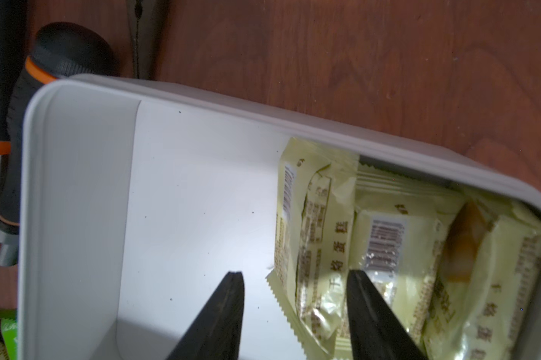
**Question:** what in-plane offset gets the end effector aligned with the pale yellow packet seen at (496, 248) in the wrist cam view
**Answer:** right by 2.5 in and up by 0.9 in

**Question:** to point at the green packet seen at (407, 210) how must the gripper move in left right and up down
**Answer:** right by 1.7 in and up by 0.8 in

**Question:** Please give the horizontal and the vertical move that line up the jaws with the storage box seen at (150, 162).
**Answer:** left by 3.5 in and up by 0.5 in

**Question:** Camera distance of the green packet seen at (407, 210)?
**Answer:** 4.0 in

